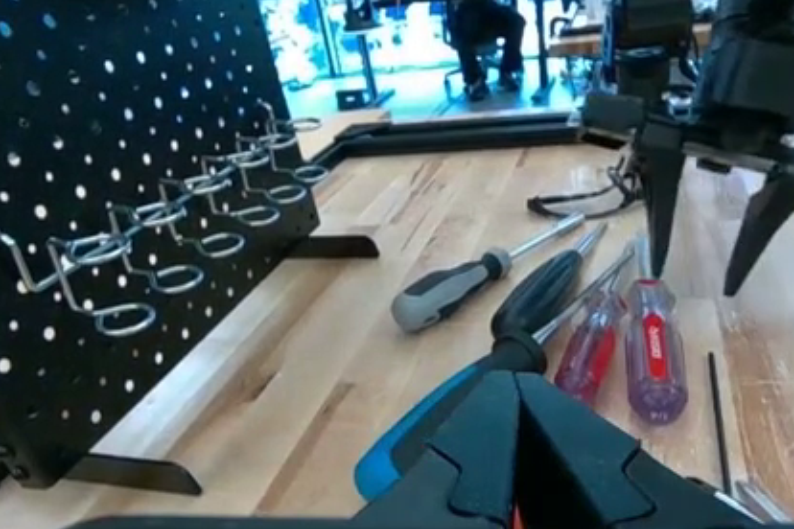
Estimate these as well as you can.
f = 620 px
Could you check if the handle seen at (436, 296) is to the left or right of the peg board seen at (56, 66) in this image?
Right.
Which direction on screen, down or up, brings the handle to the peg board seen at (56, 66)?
Up.
